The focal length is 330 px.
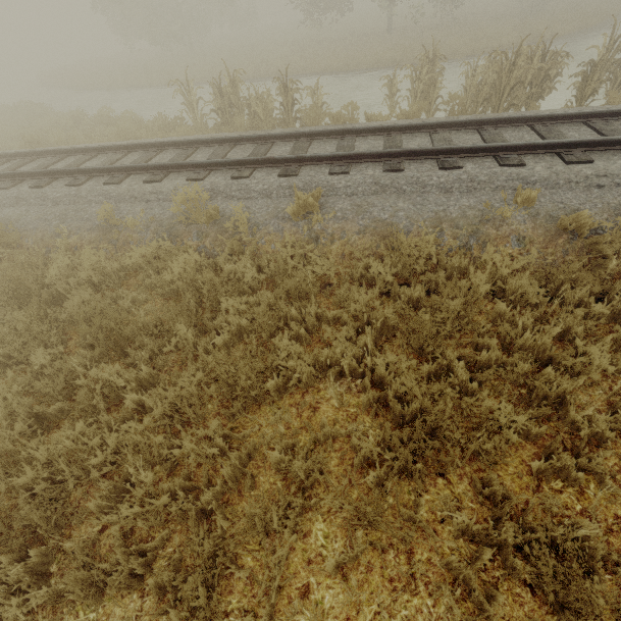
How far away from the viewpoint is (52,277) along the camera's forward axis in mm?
5205

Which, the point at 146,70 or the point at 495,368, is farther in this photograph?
the point at 146,70

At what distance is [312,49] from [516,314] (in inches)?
978

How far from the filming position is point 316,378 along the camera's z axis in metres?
3.76

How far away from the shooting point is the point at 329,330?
12.1ft

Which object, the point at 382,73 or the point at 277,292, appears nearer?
the point at 277,292

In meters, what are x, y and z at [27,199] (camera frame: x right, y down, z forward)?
(-6.29, -2.47, 7.21)

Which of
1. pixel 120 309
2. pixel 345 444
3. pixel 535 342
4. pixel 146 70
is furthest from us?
pixel 146 70

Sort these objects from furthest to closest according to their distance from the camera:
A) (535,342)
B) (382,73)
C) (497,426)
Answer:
(382,73)
(535,342)
(497,426)

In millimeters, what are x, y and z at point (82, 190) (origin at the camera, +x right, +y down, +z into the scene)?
(-4971, -2622, 7064)

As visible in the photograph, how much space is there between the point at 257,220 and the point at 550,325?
4428 millimetres

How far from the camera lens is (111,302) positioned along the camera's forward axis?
182 inches

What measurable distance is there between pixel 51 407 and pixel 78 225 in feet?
13.5

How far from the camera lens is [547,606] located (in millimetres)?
2084

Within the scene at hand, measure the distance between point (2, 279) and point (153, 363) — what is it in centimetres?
339

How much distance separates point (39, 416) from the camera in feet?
12.1

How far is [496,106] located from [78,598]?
11980mm

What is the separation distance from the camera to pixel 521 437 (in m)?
3.05

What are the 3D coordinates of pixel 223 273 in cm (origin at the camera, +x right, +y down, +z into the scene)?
(-126, -53, 472)

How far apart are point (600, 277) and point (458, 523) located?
3560 mm

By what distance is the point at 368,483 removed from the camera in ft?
8.82

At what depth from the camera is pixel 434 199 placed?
17.5 feet

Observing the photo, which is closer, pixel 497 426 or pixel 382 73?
pixel 497 426
